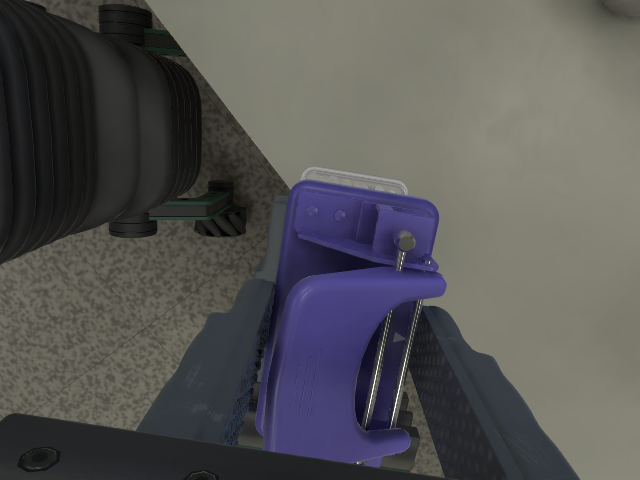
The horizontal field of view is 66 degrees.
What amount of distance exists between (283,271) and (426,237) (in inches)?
2.04

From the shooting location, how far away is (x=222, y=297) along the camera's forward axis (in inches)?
49.20

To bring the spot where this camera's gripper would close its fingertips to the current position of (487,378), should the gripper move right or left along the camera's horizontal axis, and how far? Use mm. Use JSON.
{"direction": "right", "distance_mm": 35}

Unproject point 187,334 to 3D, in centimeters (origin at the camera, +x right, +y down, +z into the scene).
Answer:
(-34.3, 24.5, 127.5)

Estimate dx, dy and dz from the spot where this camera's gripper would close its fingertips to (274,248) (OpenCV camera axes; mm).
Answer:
(-31, -27, 60)

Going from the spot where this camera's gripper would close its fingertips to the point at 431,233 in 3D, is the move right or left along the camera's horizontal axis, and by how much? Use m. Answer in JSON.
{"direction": "right", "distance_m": 0.027}

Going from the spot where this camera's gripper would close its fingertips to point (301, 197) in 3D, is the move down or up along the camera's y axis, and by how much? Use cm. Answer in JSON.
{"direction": "up", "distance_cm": 4.5}

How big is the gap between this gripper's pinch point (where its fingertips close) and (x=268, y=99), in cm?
27.9

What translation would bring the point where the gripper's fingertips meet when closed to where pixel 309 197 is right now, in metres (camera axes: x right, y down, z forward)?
(-0.012, -0.045, -0.017)

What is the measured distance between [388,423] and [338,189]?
8.1 cm

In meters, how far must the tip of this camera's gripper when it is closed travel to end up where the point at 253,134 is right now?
0.274

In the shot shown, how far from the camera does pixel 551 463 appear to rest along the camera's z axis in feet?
0.317

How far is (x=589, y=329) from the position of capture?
455 millimetres

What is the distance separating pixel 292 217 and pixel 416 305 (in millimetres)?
51

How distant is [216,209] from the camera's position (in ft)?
3.375

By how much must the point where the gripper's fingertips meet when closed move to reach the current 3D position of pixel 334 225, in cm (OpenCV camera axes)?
(-0.3, -3.6, -1.5)

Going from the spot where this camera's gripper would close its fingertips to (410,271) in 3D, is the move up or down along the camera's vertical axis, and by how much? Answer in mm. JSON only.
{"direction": "up", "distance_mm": 21}

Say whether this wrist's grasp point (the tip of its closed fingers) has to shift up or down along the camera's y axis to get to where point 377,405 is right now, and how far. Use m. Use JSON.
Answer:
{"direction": "down", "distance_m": 0.031}

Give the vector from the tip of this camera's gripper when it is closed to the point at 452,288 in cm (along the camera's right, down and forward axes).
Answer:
(11.2, 1.3, 26.5)

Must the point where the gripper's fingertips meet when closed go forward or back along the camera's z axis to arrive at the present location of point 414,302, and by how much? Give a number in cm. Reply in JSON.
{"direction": "back", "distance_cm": 2.7}
